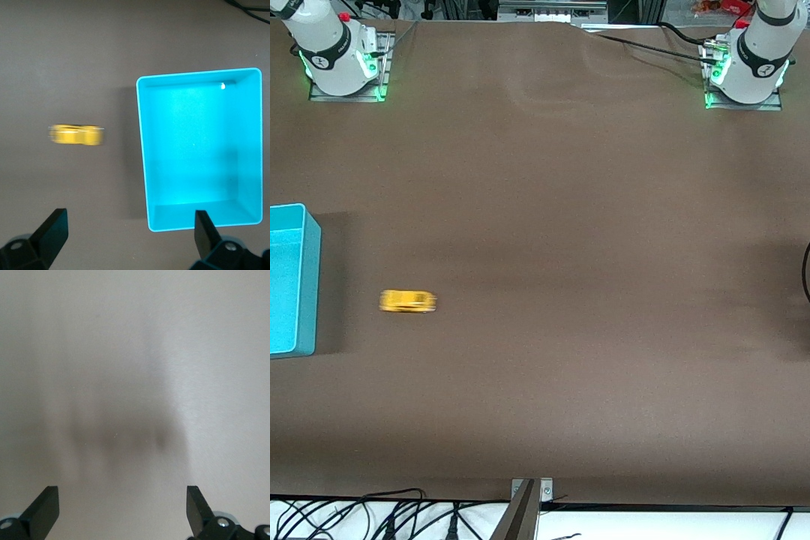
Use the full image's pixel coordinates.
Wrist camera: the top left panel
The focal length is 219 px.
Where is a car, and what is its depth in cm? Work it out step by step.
Pixel: (77, 136)
Opposite edges: (49, 132), (103, 136)
Span in the image = √((103 − 49)² + (136 − 132)²) = 54 px
True span ≈ 13.1 cm
Distance = focal length × true span / span in the image = 219 × 13.1 / 54 = 53.1 cm
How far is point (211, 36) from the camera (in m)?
0.493
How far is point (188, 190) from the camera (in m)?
0.542
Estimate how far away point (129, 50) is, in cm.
49.9
